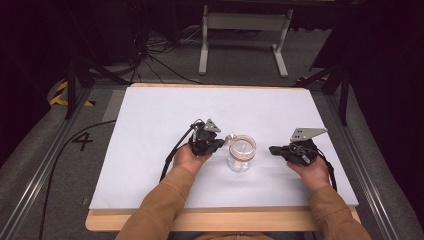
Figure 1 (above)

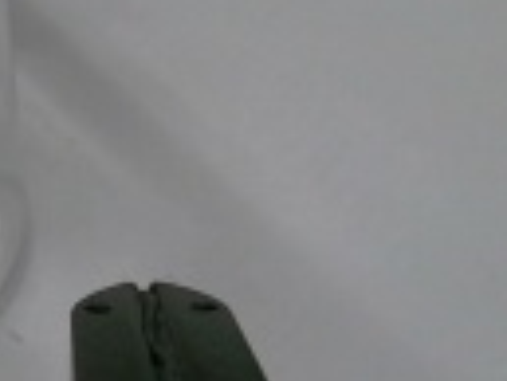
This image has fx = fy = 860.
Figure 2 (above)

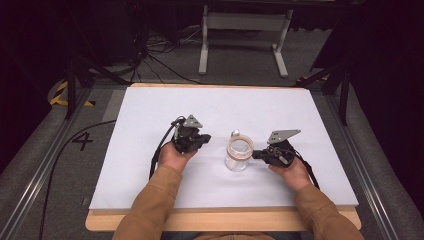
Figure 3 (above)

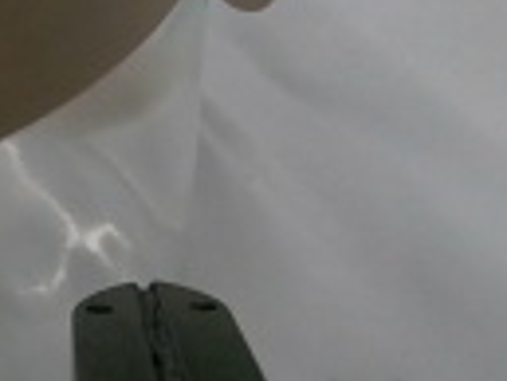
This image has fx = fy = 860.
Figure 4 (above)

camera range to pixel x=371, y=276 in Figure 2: 0.198m
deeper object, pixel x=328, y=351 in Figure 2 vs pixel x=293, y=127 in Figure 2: pixel x=293, y=127 in Figure 2
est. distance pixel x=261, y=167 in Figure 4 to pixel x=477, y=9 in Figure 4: 0.063m
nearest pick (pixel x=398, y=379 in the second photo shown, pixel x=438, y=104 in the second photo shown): pixel x=398, y=379 in the second photo shown
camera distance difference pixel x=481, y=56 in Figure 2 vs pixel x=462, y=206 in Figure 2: 0.036m
